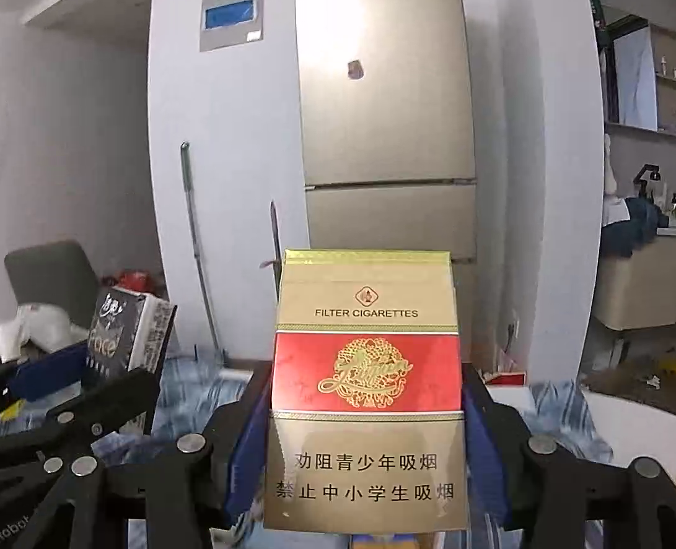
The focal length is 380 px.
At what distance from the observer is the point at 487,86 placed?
4.708 ft

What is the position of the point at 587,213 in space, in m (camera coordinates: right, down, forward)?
(0.863, -0.214, 1.106)

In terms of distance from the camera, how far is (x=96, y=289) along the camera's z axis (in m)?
1.04

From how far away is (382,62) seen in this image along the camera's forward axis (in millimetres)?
1006

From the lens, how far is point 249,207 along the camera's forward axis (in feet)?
5.67

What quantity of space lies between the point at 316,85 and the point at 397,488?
1156 mm

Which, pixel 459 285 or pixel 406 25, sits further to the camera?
pixel 459 285

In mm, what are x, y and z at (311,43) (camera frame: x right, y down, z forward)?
(-90, -710, 1014)

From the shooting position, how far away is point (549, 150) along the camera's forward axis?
107.2cm

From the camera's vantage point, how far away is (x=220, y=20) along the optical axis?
147.2 cm

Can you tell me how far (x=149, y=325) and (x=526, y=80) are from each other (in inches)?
57.15

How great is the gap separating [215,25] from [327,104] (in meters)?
0.98

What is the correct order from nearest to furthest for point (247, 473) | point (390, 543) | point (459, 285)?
point (247, 473), point (390, 543), point (459, 285)

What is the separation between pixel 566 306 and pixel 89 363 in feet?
4.69

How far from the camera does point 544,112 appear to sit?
1.04m

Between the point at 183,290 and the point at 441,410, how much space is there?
200.0 cm

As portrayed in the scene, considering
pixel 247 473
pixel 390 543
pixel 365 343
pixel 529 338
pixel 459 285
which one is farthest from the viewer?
pixel 529 338

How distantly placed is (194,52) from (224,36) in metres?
0.17

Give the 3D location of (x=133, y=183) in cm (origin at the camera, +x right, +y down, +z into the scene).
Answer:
(-189.2, -82.7, 307.9)

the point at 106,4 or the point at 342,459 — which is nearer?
the point at 342,459

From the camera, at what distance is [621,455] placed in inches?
12.11

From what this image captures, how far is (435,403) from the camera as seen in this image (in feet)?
0.33

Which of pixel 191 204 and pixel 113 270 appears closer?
pixel 191 204
